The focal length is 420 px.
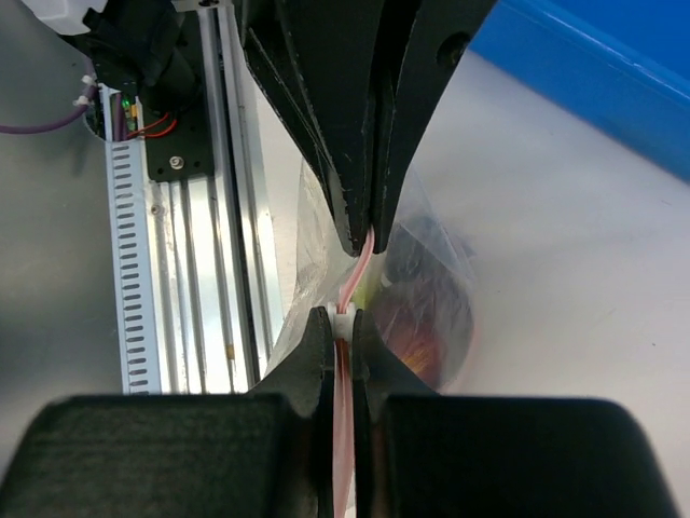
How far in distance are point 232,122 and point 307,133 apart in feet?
1.153

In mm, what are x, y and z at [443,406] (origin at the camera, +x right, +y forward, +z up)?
(8, 34, -11)

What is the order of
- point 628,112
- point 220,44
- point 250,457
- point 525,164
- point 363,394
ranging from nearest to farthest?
point 250,457 → point 363,394 → point 628,112 → point 525,164 → point 220,44

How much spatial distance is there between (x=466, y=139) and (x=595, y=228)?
0.155m

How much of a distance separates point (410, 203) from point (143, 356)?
31.1 centimetres

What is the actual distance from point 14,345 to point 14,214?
0.142 m

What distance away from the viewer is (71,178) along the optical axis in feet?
1.498

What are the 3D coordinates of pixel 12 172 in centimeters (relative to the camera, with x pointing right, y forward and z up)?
(-37.4, 46.2, 10.1)

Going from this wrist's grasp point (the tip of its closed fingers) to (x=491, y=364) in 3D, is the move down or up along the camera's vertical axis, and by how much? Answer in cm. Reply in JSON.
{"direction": "down", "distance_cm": 7.7}

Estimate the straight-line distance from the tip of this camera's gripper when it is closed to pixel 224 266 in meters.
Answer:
0.310

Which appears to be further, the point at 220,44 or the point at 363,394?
the point at 220,44

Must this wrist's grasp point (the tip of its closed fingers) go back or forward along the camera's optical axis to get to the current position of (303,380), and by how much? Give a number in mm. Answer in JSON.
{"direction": "back", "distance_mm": 65}

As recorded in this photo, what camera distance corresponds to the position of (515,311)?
408 mm

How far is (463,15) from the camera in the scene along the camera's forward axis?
0.085 m

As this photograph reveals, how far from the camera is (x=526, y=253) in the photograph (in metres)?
0.414

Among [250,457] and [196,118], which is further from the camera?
[196,118]

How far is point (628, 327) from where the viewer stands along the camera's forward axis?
39.9 centimetres

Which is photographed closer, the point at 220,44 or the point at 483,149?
the point at 483,149

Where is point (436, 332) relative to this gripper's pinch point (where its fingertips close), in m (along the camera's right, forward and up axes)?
(0.086, 0.260, -0.048)

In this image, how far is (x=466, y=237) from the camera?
0.420 m

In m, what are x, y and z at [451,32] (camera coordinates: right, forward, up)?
(0.021, 0.088, 0.048)

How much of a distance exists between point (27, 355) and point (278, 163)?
1.079 feet

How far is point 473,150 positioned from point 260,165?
0.222 metres

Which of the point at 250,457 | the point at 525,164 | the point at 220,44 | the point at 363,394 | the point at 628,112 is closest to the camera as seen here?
the point at 250,457

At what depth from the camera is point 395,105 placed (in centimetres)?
10.2

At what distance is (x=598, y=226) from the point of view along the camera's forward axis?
413mm

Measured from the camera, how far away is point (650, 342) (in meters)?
0.396
